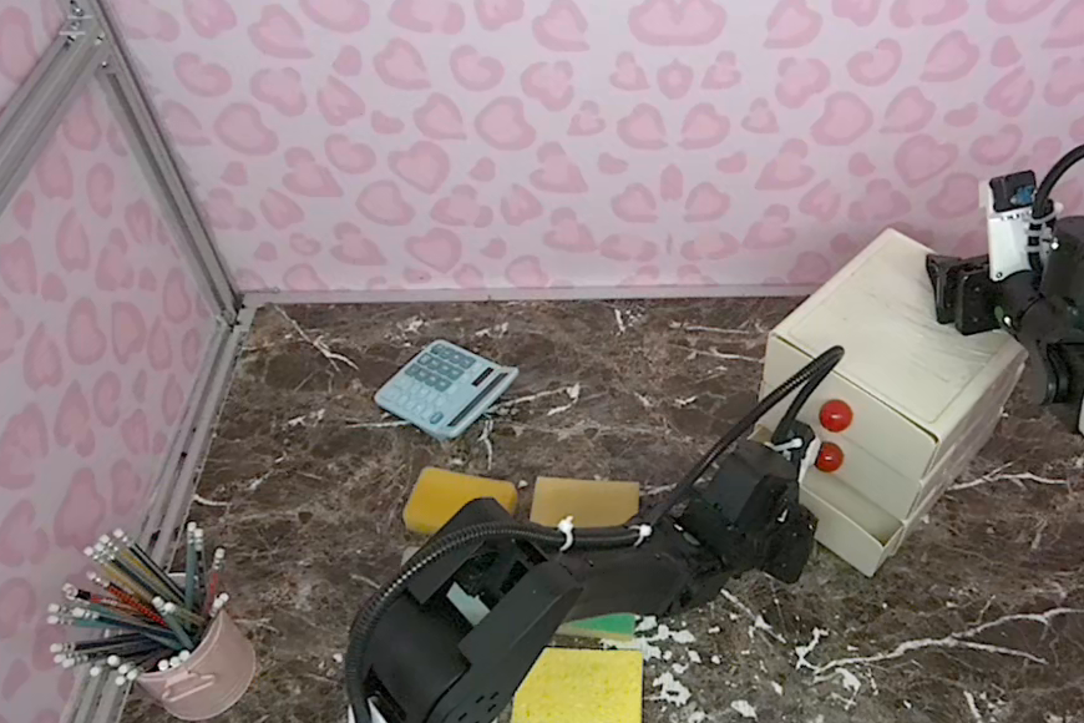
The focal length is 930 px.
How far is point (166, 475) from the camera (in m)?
1.120
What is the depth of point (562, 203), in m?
1.166
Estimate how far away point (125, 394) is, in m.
1.059
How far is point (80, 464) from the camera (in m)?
0.976
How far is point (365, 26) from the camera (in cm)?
98.9
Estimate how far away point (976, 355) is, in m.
0.875
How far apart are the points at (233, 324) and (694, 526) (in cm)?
77.2
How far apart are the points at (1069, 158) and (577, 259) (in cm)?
65.3
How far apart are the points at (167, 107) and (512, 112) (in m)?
0.390
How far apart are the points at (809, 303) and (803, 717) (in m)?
0.396
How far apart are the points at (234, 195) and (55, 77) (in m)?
0.288
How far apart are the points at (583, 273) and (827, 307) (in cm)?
43.2
